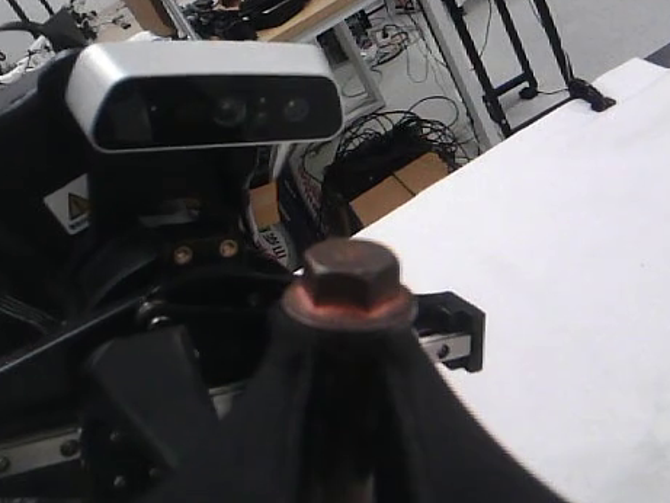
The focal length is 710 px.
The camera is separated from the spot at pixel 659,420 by 0.43 m.
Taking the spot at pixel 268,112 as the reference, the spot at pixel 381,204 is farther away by 1.78 m.
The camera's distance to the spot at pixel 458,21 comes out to 2.01 m.
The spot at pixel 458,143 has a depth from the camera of 2.23 m.
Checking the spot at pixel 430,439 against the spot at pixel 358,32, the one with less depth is the spot at pixel 430,439.
